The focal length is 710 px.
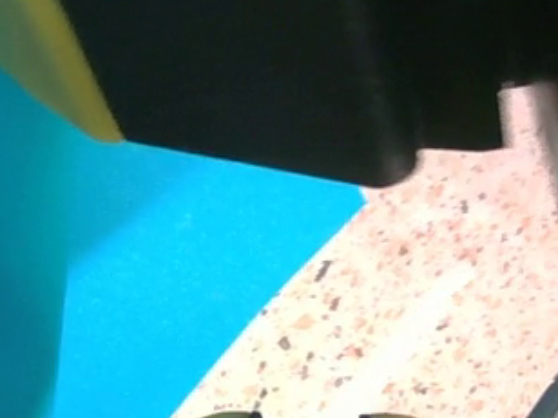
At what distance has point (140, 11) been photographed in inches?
2.87

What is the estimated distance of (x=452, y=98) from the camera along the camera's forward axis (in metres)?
0.08

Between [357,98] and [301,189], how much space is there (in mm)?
76

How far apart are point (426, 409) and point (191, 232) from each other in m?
0.09

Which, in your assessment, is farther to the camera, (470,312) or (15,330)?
(470,312)

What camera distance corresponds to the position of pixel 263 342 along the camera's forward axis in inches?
5.94

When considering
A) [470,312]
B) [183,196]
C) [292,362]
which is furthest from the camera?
[470,312]

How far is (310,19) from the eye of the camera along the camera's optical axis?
0.226 ft

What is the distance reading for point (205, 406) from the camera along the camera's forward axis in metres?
0.14

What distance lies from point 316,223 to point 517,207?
7.4 centimetres

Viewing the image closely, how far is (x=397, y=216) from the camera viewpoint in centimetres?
16.9

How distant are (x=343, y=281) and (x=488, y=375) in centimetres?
6.9

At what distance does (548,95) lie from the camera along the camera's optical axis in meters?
0.07

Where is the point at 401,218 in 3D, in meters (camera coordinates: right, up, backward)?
(0.030, -0.002, -0.169)

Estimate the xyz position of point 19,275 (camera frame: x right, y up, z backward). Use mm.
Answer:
(-42, -11, -117)

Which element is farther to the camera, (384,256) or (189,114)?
(384,256)

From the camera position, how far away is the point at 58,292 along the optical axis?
0.399 feet

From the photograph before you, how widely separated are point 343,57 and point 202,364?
0.288 ft

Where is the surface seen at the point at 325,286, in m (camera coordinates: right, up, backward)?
(0.010, -0.017, -0.158)

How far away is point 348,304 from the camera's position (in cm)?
16.4

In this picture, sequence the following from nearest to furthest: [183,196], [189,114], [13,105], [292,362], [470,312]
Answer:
[189,114] → [13,105] → [183,196] → [292,362] → [470,312]

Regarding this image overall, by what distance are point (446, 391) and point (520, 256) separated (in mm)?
45

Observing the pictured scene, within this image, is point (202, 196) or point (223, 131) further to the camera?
point (202, 196)
